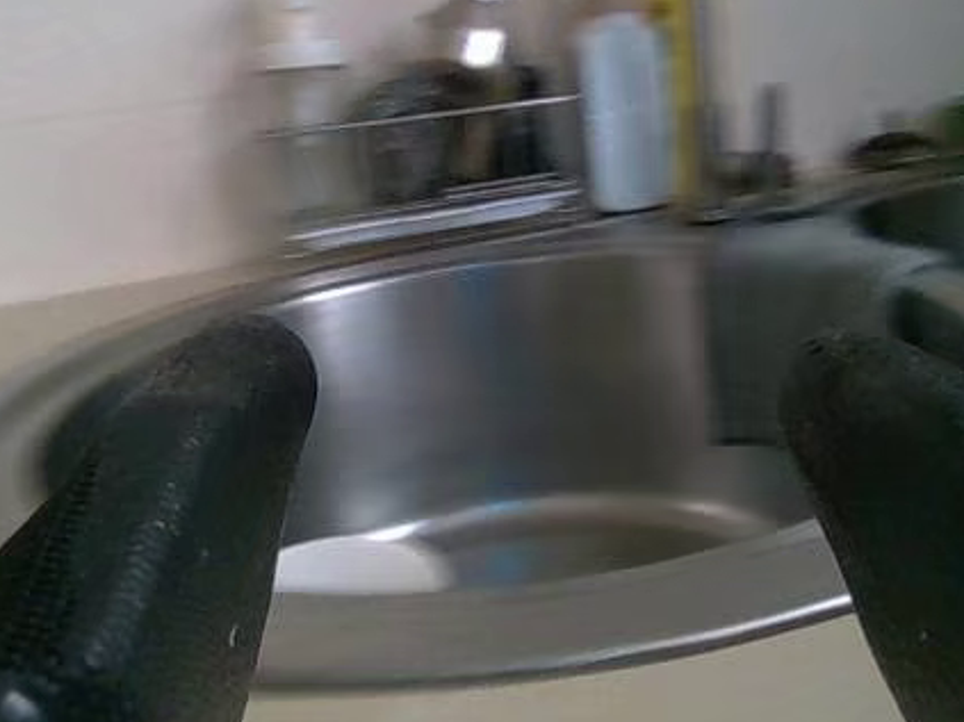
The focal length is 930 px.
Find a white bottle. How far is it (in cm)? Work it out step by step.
Position in the image: (614, 42)
Edge pixels: (578, 73), (661, 64)
Size in the image = √((661 − 578)² + (73 − 64)²) = 83 px
Real size ≈ 5.8 cm
Distance = focal length × real size ÷ size in the image = 930 × 5.8 ÷ 83 = 65.0 cm
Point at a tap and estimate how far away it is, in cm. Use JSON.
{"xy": [472, 19], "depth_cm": 42.0}
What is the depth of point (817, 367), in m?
0.099
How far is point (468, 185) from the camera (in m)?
0.621
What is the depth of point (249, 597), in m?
0.081
